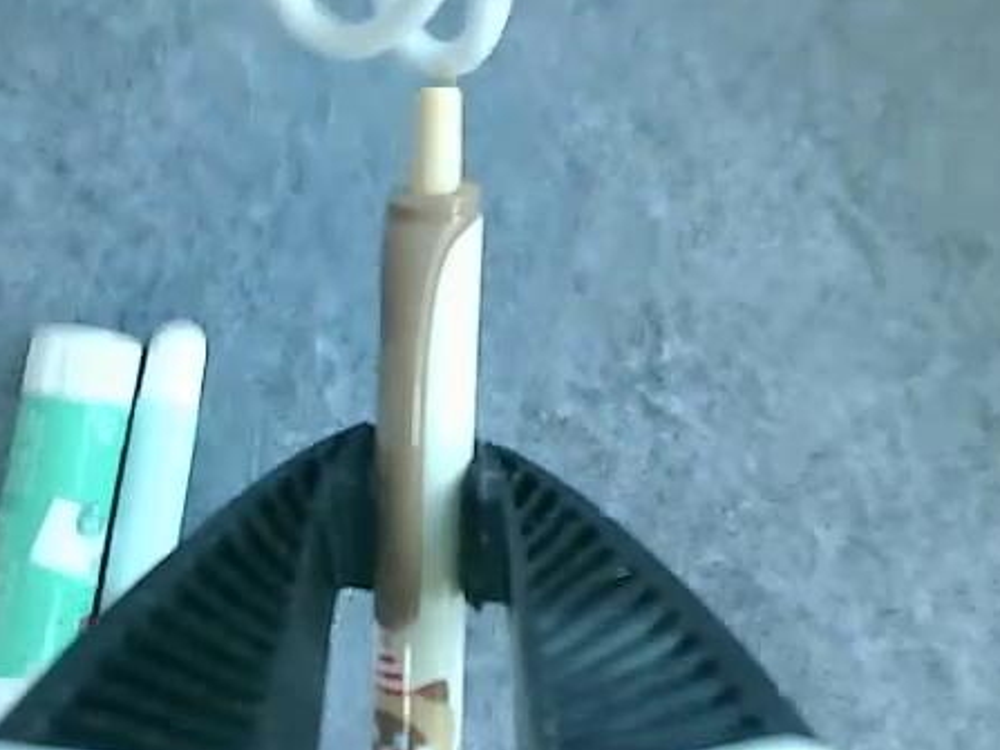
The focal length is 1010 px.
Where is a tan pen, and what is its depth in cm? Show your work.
Location: (417, 336)
Endpoints: (377, 442), (473, 446)
Apparent span = √((473 - 377)² + (446 - 442)²) = 96 px
Actual span ≈ 1.2 cm
Distance from the camera = focal length × actual span / apparent span = 1010 × 1.2 / 96 = 12.6 cm
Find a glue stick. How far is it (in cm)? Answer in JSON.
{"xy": [43, 513], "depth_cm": 17.5}
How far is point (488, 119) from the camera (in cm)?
22.6
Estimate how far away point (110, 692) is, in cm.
8.3
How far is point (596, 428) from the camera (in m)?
0.22
